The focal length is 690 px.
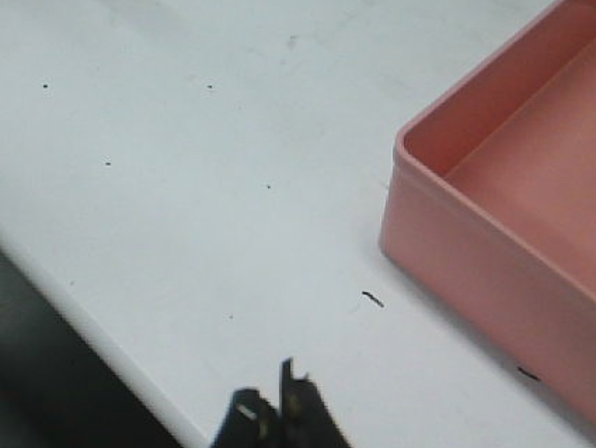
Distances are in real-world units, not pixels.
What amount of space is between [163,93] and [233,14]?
0.095 m

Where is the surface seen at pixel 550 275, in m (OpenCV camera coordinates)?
(0.117, 0.024, 0.327)

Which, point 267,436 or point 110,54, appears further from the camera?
point 110,54

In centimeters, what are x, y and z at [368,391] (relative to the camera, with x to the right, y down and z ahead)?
(3.9, 9.4, 38.9)

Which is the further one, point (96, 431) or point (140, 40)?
point (96, 431)

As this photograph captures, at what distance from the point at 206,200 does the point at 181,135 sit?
2.17 inches

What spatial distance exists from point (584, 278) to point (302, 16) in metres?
0.281

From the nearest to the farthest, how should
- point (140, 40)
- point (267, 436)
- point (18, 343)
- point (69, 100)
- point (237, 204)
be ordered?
1. point (267, 436)
2. point (237, 204)
3. point (69, 100)
4. point (140, 40)
5. point (18, 343)

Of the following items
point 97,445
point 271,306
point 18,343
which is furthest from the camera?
point 18,343

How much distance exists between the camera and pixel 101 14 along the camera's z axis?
52.1 cm

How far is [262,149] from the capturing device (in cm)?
47.2

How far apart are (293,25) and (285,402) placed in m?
0.469

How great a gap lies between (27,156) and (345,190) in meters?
0.210

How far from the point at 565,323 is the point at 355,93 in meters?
0.234

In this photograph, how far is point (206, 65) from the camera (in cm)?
50.6

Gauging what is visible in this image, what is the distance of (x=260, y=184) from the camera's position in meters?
0.456

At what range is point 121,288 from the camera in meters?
0.404

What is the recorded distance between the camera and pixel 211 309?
15.92 inches

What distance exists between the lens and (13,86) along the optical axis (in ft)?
1.559

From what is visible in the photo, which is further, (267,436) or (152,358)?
(152,358)

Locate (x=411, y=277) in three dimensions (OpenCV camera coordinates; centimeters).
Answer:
(7.0, 3.3, 43.0)

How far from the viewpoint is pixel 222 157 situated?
18.25 inches

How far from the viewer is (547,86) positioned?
51.7 centimetres
